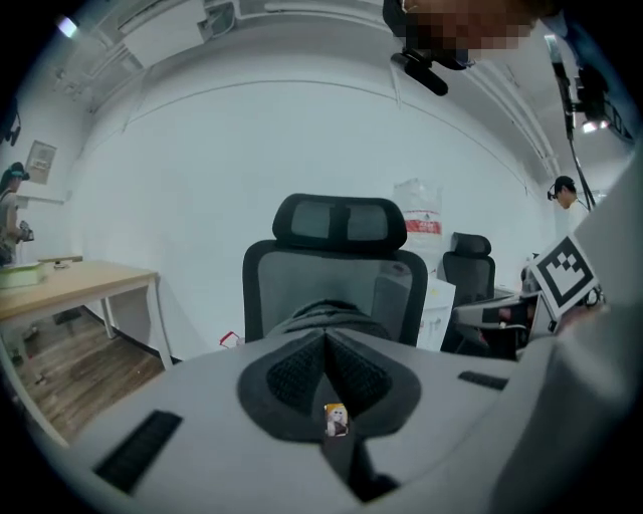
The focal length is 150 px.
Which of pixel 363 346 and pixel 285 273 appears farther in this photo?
pixel 285 273

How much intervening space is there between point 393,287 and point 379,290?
0.113ft

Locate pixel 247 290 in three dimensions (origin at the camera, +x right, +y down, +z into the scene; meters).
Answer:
(-0.195, 0.088, 0.367)

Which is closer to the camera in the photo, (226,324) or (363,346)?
(363,346)

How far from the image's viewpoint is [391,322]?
12.97 inches

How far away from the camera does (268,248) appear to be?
35.4 cm

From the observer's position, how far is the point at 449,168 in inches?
27.33

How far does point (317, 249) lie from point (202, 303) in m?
0.672

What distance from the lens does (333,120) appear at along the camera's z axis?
600 mm

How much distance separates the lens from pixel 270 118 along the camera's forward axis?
0.563 meters

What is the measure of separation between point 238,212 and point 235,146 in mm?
330

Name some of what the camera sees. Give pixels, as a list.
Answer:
- small picture badge [335, 419]

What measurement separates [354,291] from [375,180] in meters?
0.568

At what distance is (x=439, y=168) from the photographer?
685 mm

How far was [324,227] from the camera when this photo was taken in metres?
0.340

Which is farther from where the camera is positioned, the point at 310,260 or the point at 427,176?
the point at 427,176

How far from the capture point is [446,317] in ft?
1.617

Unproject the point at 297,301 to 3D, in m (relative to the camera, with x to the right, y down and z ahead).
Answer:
(-0.057, 0.104, 0.338)
